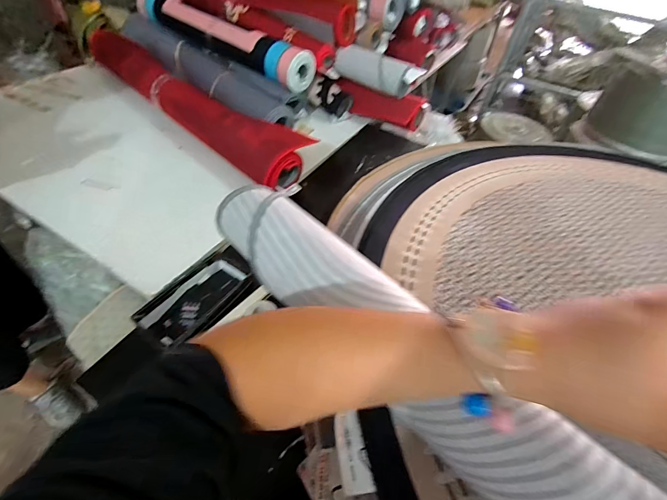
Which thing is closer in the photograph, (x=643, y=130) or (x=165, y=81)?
(x=165, y=81)

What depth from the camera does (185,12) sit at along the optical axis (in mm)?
1338

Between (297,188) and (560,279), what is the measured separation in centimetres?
67.0

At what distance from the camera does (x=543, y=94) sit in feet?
7.393

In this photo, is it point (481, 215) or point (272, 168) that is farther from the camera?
point (272, 168)

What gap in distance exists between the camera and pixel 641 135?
142.1 cm

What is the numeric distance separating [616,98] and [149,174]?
183.8 cm

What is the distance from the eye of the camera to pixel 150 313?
65.6 cm

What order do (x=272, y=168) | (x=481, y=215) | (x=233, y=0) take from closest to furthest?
(x=481, y=215) → (x=272, y=168) → (x=233, y=0)

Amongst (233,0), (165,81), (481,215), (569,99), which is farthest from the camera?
(569,99)

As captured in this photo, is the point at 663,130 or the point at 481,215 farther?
the point at 663,130

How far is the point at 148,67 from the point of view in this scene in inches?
55.04

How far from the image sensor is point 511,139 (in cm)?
200.3

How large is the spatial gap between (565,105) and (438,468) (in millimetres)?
2587

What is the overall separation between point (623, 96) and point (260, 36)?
149.1 cm

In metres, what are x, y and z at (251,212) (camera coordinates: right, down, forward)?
(-0.092, -0.043, 0.383)

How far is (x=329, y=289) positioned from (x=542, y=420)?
0.644 ft

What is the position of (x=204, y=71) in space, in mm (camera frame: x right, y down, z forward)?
(-521, -723, 1379)

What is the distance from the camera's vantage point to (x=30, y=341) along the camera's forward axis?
50.87 inches

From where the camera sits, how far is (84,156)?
3.244 ft

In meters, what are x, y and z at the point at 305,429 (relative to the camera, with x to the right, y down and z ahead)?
(-0.035, 0.225, 0.425)

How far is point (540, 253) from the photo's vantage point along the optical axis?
1.701 ft

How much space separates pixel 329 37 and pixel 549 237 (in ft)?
3.560
